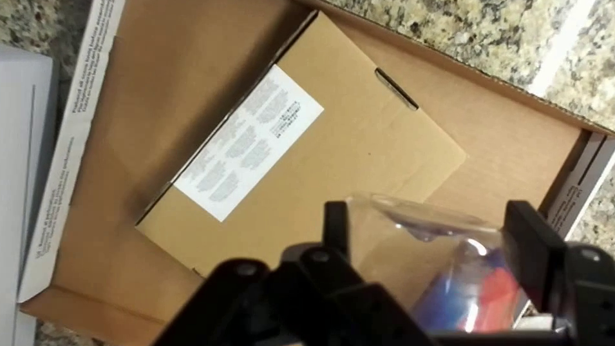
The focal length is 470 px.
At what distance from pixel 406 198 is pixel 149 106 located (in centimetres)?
22.3

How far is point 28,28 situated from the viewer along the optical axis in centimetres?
39.2

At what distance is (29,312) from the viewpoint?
1.353 feet

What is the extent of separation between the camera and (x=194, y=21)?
38.0 centimetres

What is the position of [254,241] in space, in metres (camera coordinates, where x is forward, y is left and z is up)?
(0.398, 0.044, -0.057)

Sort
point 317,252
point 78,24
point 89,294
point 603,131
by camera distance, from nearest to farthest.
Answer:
point 317,252
point 603,131
point 78,24
point 89,294

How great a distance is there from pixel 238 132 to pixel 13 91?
0.16m

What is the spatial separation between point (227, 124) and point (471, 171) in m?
0.21

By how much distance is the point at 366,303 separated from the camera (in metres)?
0.10

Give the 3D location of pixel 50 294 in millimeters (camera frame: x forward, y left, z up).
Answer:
(435, 227, -108)

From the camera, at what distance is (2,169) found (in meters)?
0.35

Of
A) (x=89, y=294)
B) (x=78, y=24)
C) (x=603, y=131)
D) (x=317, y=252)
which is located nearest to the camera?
(x=317, y=252)

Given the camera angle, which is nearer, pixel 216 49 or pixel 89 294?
pixel 216 49

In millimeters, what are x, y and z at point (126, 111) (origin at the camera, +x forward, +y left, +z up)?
(401, 147, 50)

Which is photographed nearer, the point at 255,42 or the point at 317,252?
the point at 317,252

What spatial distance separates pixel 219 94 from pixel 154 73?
5.3 centimetres

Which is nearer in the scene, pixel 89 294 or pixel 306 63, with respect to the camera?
pixel 306 63

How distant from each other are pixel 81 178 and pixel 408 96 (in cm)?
28.3

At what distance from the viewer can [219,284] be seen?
11.1 cm

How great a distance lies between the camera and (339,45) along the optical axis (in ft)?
1.16

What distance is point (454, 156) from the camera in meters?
0.37

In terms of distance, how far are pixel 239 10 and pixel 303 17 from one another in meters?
0.05

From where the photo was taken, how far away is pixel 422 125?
1.196ft
